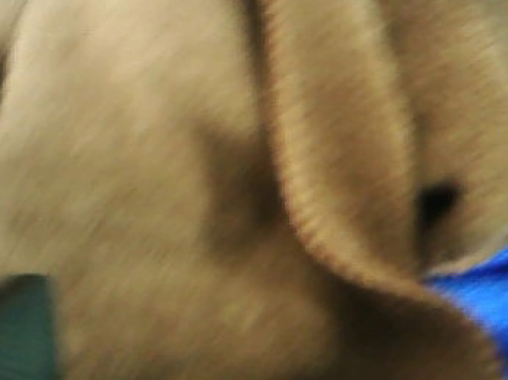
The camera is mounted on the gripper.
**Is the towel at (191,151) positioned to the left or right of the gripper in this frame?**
Left.

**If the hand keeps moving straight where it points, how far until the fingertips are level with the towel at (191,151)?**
15mm.

